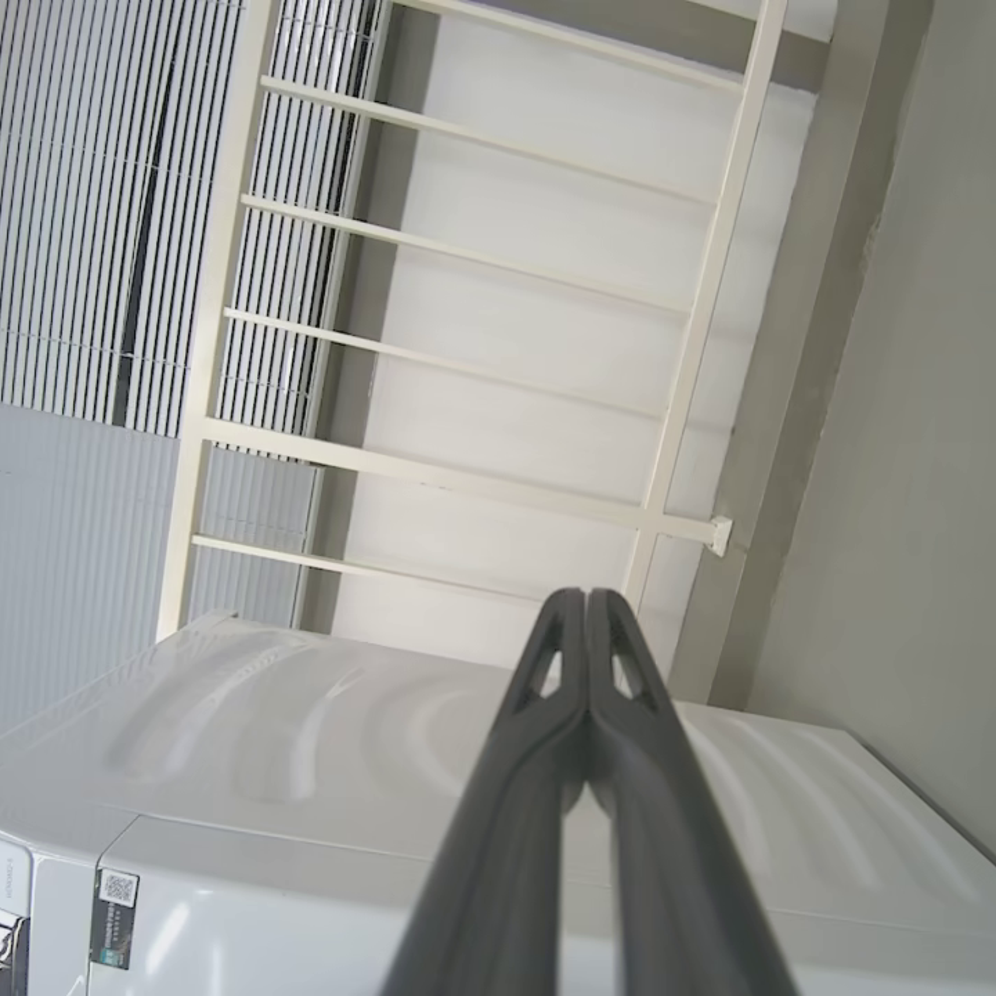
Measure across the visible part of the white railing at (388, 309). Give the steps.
True size ≈ 82.3 cm
Opposite edges: (198, 289), (706, 343)
Size in pixels = √((706 - 198)² + (343 - 289)²) = 511 px
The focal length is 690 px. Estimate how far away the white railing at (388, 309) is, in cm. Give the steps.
Depth = focal length × true size / size in pixels = 690 × 82.3 / 511 = 111.1 cm
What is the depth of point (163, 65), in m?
1.099
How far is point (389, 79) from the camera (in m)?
1.103
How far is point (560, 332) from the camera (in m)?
1.201
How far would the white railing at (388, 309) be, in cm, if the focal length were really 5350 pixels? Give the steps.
Depth = focal length × true size / size in pixels = 5350 × 82.3 / 511 = 861.7 cm
